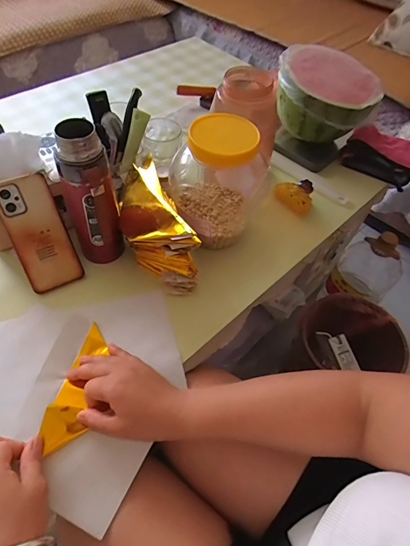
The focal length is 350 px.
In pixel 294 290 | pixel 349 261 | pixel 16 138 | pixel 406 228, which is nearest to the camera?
pixel 16 138

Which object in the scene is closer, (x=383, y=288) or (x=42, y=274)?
(x=42, y=274)

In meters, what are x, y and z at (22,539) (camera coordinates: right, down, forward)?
(-0.161, 0.236, 0.311)

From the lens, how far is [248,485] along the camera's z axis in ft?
1.38

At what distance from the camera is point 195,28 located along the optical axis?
1.38 meters

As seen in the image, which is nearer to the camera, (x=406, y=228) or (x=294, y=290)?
(x=294, y=290)

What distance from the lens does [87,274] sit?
21.81 inches

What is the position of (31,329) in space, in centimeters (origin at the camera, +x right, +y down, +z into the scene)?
(-23.0, 7.5, 46.7)

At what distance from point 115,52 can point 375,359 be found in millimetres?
1405

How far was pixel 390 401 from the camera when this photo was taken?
1.067ft

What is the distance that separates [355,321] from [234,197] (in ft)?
1.51

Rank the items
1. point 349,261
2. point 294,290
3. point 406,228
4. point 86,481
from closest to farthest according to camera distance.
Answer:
point 86,481 → point 294,290 → point 349,261 → point 406,228

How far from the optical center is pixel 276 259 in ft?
1.95

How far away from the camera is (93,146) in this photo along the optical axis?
0.43 meters

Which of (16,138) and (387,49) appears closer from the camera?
(16,138)

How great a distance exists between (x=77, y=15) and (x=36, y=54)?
214 millimetres

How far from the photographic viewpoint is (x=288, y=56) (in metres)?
0.66

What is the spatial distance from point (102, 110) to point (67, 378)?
1.367ft

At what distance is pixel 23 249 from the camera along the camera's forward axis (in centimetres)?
50.6

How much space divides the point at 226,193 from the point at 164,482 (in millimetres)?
435

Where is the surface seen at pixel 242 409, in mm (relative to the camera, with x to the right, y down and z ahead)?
(40, 146, 376)

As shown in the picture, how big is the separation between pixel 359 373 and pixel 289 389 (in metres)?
0.07

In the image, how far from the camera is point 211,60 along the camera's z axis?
1.01m
